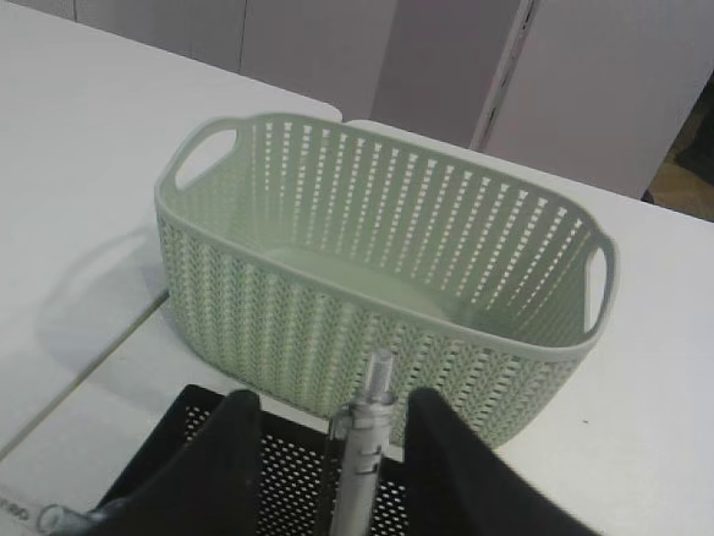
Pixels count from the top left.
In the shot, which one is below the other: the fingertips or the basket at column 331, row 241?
The fingertips
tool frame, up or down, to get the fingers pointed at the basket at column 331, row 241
Down
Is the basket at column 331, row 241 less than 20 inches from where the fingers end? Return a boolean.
True
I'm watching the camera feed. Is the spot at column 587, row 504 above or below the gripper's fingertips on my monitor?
Below
